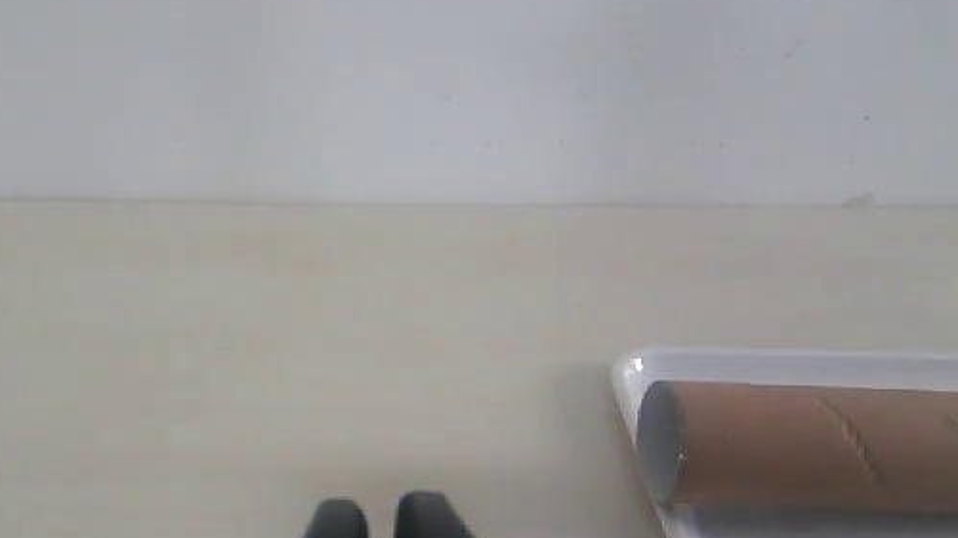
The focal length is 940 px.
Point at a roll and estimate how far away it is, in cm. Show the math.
Location: (831, 447)
Endpoints: (813, 507), (817, 388)
Size in the image = √((817 - 813)² + (507 - 388)²) = 119 px
Physical size ≈ 4.8 cm
Depth = focal length · physical size / size in the image = 940 · 4.8 / 119 = 37.9 cm
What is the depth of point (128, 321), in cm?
53.7
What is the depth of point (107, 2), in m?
0.60
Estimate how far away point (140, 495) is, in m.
0.41
